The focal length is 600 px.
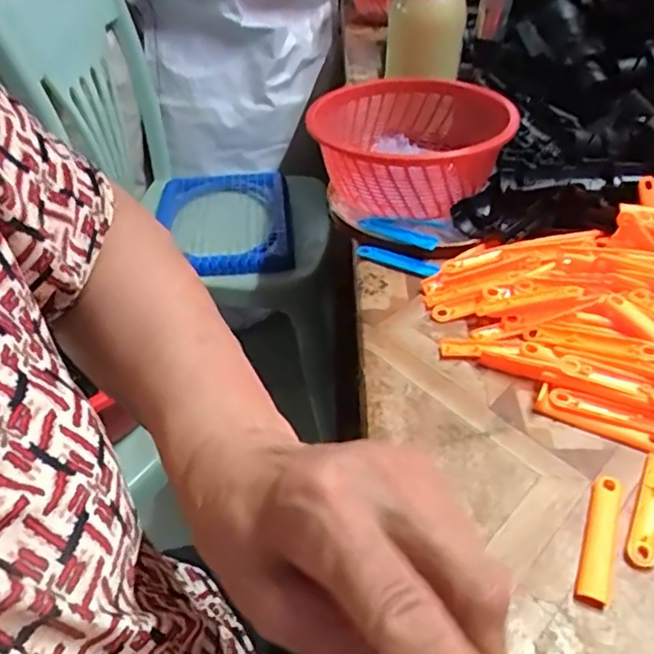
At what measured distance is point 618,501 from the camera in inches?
13.07

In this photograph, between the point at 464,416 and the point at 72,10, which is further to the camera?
the point at 72,10

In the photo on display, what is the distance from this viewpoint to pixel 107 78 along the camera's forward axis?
1.038 meters

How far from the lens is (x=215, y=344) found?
1.011 ft

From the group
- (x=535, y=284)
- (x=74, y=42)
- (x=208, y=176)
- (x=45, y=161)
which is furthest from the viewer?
(x=208, y=176)

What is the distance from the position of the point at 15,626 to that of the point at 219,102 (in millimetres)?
1180

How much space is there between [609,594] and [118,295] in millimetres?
290

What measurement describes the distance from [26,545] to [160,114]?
1169 mm

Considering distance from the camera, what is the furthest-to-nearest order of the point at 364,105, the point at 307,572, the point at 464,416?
the point at 364,105
the point at 464,416
the point at 307,572

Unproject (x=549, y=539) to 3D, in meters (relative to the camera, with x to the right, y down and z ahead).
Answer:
(0.116, 0.111, 0.315)

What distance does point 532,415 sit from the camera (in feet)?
1.255

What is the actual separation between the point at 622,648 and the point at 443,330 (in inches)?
8.95

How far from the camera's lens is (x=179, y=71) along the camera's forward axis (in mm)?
1183

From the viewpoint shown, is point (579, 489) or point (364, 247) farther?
point (364, 247)

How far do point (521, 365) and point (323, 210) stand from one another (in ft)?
2.965

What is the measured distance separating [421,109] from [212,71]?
2.394 ft

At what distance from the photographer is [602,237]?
0.479 m

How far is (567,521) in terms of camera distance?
0.324m

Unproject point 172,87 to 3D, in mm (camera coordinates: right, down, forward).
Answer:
(-309, -477, 1202)

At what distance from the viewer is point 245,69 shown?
120.2 centimetres

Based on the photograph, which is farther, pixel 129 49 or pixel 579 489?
pixel 129 49

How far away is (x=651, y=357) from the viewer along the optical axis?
15.01 inches

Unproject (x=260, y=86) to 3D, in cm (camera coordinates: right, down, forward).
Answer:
(-13.1, -47.5, 119.4)
